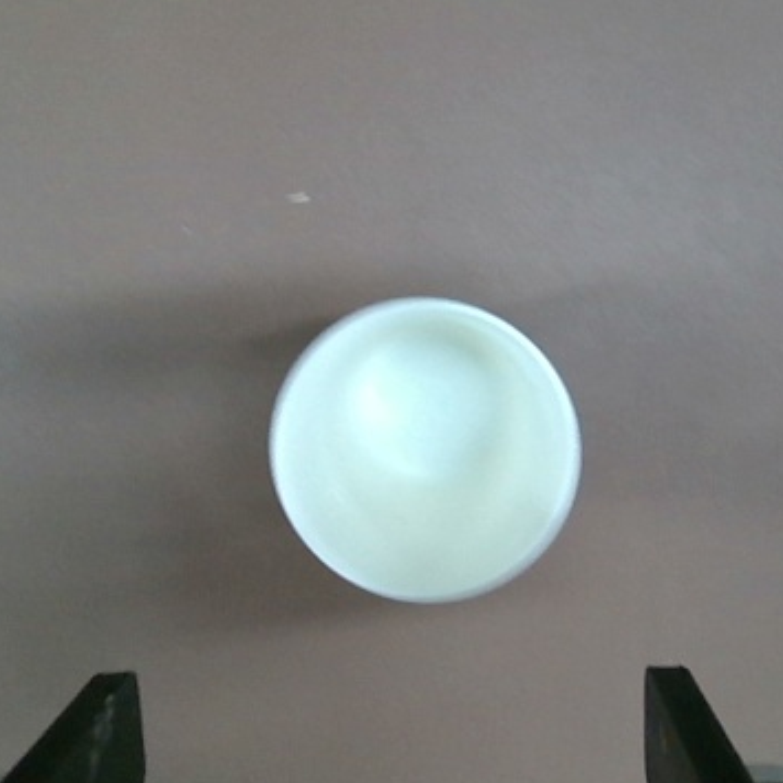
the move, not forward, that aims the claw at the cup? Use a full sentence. Along its own axes, the gripper should go toward the cup by 0.2 inches right and 0.9 inches up.
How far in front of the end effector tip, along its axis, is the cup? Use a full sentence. In the pointing direction, the distance still to close between the jaws and the cup is 4.3 inches.
